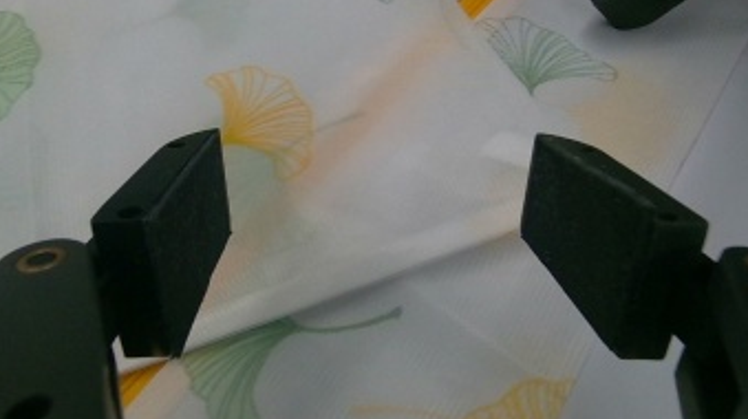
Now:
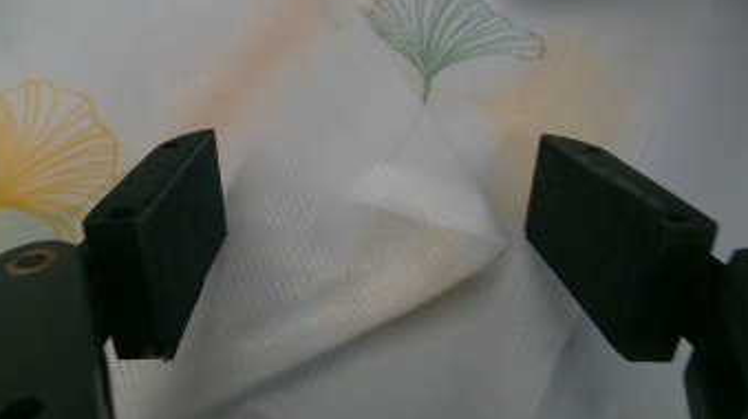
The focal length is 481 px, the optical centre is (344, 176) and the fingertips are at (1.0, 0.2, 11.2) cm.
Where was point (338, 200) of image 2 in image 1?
[474, 154]
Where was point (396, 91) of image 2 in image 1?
[510, 89]
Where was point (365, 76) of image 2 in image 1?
[485, 82]
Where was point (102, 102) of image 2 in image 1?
[298, 84]
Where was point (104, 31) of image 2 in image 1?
[298, 38]
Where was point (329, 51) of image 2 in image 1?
[459, 64]
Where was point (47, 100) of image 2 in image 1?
[259, 80]
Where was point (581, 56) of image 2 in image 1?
[643, 83]
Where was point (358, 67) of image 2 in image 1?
[480, 76]
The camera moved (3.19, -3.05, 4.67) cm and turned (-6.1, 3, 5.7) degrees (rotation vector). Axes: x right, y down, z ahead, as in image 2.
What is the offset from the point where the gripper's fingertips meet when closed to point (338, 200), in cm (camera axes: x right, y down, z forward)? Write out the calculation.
In image 1: (474, 154)
Lens distortion: small
Without the rotation = (474, 154) rotated by (6.1, -3, -5.7) degrees = (443, 91)
Disparity in y = 91 - 200 = -109 px
Pixels from centre = 91 - 176 = -85 px
Depth = (focal length * move down - pixels from centre * move ahead) / disparity = (481 * (-3.05) - (-85) * 4.67) / (-109) = (-1467.05 - (-396.95)) / (-109) = -1070.1 / (-109) = 9.8 cm
Right of the camera = (x - centre x) * depth / focal length = (338 - 344) * 9.8 / 481 = -0.1 cm
Down from the camera = (y - centre y) * depth / focal length = (200 - 176) * 9.8 / 481 = 0.5 cm
From the fingertips = (right, down, depth) - fingertips = (-0.1, 0.5, 9.8) - (1.0, 0.2, 11.2) = (-1.1, 0.3, -1.4) cm
Between the fingers? yes
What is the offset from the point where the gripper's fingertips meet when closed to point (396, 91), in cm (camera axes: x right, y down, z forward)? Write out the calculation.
In image 1: (510, 89)
Lens distortion: small
Without the rotation = (510, 89) rotated by (6.1, -3, -5.7) degrees = (474, 22)
Disparity in x = 474 - 396 = 78 px
Pixels from centre = 474 - 344 = 130 px
Depth = (focal length * move right - pixels from centre * move ahead) / disparity = (481 * 3.19 - 130 * 4.67) / 78 = (1534.39 - 607.1) / 78 = 927.29 / 78 = 11.9 cm
Right of the camera = (x - centre x) * depth / focal length = (396 - 344) * 11.9 / 481 = 1.3 cm
Down from the camera = (y - centre y) * depth / focal length = (91 - 176) * 11.9 / 481 = -2.1 cm
From the fingertips = (right, down, depth) - fingertips = (1.3, -2.1, 11.9) - (1.0, 0.2, 11.2) = (0.3, -2.3, 0.7) cm
Between the fingers? no
